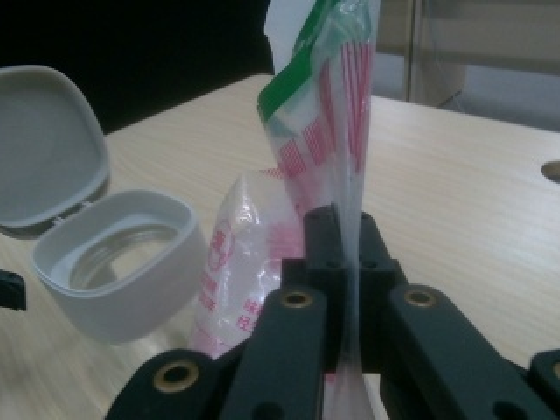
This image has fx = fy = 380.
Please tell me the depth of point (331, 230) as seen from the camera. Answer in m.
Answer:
0.098
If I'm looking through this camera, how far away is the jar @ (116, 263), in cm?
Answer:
23.2
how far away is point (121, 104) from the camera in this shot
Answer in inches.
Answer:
28.3
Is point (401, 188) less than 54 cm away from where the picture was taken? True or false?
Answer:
true
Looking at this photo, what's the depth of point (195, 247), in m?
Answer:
0.196
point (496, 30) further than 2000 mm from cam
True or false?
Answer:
false
